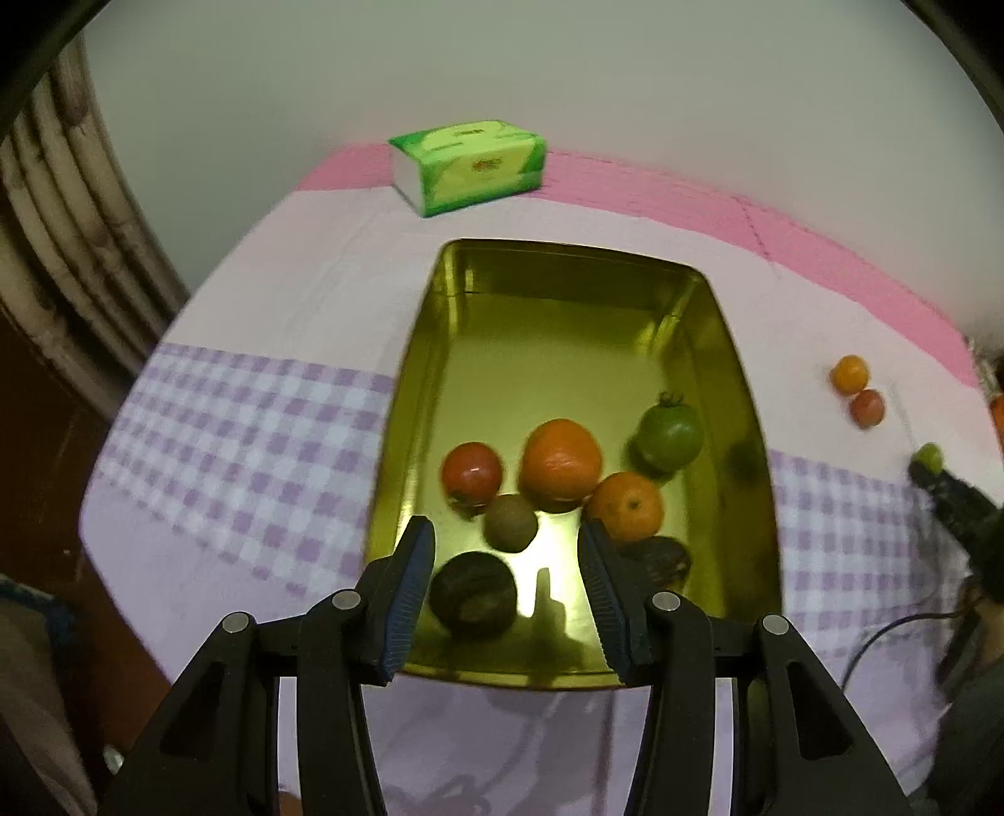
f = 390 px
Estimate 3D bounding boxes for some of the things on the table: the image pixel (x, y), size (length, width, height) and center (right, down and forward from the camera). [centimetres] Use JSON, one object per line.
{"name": "small red tomato", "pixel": [471, 474], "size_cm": [2.7, 2.6, 2.7], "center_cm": [-1.4, 3.5, 18.1]}

